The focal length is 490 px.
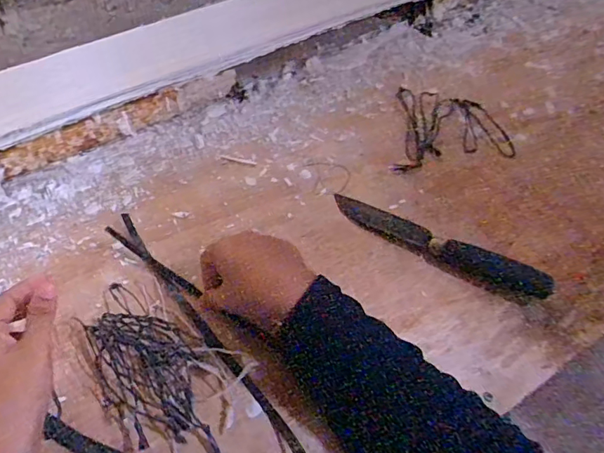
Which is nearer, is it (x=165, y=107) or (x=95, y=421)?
(x=95, y=421)

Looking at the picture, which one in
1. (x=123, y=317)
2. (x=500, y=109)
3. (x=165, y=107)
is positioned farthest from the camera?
(x=500, y=109)

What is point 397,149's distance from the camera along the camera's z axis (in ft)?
1.990

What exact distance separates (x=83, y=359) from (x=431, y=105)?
50.7 cm

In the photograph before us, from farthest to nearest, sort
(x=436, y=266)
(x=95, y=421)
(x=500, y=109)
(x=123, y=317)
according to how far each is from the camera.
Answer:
(x=500, y=109)
(x=436, y=266)
(x=123, y=317)
(x=95, y=421)

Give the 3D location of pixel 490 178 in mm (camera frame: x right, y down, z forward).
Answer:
(214, -57, 605)

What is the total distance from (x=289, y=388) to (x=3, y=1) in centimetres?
216.1

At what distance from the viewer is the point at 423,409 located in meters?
0.394

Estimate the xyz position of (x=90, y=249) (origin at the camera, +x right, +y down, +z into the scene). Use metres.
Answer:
(-0.212, 0.023, 0.465)

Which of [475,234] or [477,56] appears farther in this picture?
[477,56]

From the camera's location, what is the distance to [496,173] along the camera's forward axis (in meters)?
0.608

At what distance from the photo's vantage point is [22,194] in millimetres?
490

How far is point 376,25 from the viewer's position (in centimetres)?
73.0

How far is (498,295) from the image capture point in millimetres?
500

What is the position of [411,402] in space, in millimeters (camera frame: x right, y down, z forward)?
(82, 134, 396)

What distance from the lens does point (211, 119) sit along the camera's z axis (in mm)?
596

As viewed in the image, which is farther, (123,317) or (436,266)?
(436,266)

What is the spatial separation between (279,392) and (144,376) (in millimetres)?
112

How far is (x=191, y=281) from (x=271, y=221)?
11.0cm

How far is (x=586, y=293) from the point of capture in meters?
0.513

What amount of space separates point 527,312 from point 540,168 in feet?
0.671

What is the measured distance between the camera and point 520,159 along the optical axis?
0.624 metres

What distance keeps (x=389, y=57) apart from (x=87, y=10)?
1.833 meters
